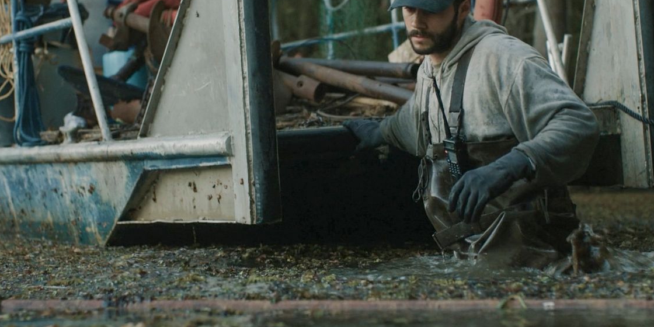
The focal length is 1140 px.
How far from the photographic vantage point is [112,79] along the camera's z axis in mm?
7015

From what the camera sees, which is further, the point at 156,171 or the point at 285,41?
the point at 285,41

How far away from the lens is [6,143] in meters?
7.25

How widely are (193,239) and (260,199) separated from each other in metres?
1.65

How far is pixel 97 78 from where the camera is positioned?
6831 mm

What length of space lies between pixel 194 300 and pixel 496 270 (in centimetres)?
126

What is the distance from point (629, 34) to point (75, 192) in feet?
10.0

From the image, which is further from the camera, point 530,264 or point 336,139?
point 336,139

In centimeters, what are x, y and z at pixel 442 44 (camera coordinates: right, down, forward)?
(49, -50, 486)

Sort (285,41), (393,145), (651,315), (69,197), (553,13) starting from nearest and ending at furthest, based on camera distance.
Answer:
(651,315) → (393,145) → (69,197) → (553,13) → (285,41)

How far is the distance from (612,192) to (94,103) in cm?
846

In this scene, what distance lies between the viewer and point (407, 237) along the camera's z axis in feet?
21.7

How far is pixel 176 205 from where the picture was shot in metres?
5.42

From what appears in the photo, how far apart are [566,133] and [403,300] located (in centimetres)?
98

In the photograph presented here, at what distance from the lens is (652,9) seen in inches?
206

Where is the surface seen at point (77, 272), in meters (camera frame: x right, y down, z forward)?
(-1.12, 0.49, 5.11)

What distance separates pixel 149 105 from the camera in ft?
18.2

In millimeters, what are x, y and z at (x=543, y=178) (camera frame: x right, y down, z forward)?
(832, 59, 4428)

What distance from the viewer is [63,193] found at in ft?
21.2

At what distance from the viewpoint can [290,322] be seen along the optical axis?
11.9 ft

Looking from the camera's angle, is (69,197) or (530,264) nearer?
(530,264)

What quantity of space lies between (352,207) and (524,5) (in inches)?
62.2

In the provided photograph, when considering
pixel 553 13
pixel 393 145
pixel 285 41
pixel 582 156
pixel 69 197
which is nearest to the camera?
pixel 582 156
